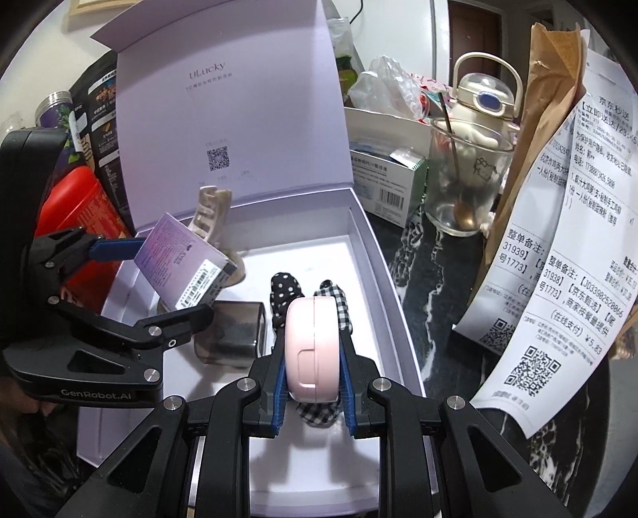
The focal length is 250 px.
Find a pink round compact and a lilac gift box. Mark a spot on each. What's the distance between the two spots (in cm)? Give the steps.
Pink round compact: at (311, 317), depth ≈ 9.5 cm
Lilac gift box: at (229, 94), depth ≈ 15.9 cm
Difference across the image ≈ 18.3 cm
Depth difference = 15.9 - 9.5 = 6.4 cm
Distance = √(difference across the image² + depth difference²) = √(18.3² + 6.4²) = 19.4 cm
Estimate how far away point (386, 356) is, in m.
0.147
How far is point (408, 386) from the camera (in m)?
0.112
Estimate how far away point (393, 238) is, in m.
0.240
